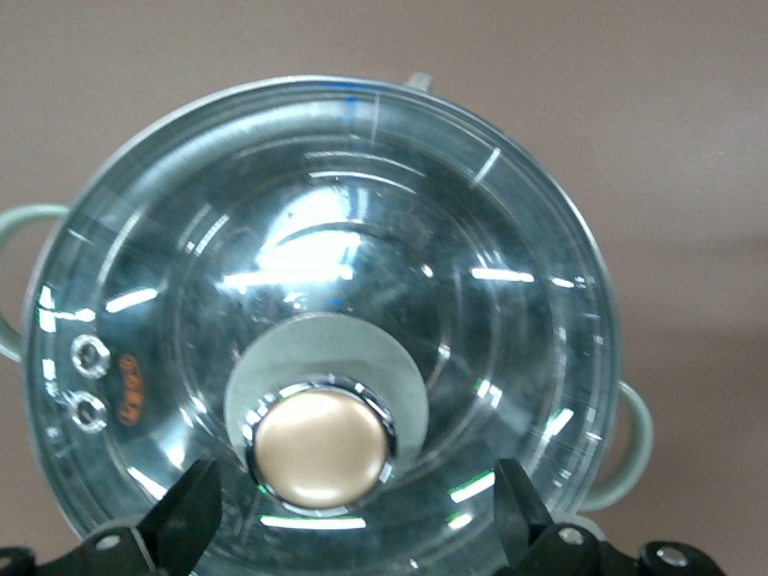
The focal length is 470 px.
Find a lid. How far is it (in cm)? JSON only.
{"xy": [340, 324], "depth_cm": 15.0}
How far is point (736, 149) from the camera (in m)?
0.330
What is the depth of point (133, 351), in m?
0.212
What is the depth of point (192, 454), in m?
0.229
